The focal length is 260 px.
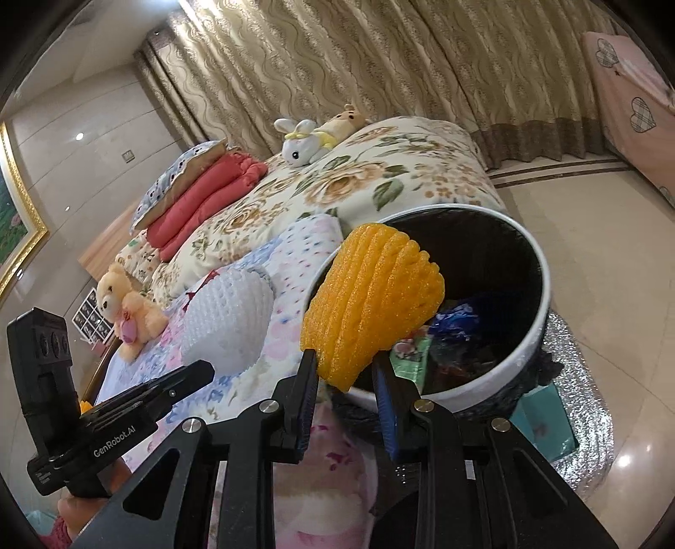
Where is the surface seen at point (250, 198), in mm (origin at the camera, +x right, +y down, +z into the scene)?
(-296, -292, 756)

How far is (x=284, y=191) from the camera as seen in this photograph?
2.245ft

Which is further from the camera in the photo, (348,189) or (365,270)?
(348,189)

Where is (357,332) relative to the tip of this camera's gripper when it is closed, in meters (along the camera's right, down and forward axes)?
(0.005, -0.019, -0.021)

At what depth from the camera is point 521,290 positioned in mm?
183

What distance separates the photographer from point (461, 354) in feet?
0.732

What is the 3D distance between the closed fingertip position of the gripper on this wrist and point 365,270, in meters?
0.049

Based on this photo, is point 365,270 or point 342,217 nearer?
point 365,270

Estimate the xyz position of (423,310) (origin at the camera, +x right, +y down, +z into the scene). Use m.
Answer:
(0.036, 0.009, 0.114)

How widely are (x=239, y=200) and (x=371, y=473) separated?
0.934m

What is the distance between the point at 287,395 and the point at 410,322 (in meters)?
0.061

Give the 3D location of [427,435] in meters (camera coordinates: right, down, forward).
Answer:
(0.025, 0.043, 0.065)

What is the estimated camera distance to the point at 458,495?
4.0cm

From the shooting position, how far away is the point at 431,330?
0.238 m

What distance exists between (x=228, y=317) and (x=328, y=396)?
101 mm

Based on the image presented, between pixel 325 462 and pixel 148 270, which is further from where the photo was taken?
pixel 148 270

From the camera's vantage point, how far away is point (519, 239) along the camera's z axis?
176 mm

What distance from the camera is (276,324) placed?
0.959 feet

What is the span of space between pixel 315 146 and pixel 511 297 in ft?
2.605

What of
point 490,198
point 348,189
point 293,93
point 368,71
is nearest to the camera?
point 490,198

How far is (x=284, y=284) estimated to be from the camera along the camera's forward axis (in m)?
0.352

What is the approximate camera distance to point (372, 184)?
0.446 metres

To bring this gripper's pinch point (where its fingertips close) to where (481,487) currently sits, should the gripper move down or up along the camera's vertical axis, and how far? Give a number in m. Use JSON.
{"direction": "down", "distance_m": 0.019}

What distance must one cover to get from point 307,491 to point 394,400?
0.123 m

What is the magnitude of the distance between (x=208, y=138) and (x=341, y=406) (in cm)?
200.3

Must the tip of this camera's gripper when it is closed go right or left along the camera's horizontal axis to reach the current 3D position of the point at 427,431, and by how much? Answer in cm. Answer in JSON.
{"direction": "right", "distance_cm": 2.4}

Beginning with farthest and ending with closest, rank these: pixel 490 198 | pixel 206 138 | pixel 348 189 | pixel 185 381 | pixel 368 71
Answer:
pixel 206 138 → pixel 368 71 → pixel 348 189 → pixel 490 198 → pixel 185 381
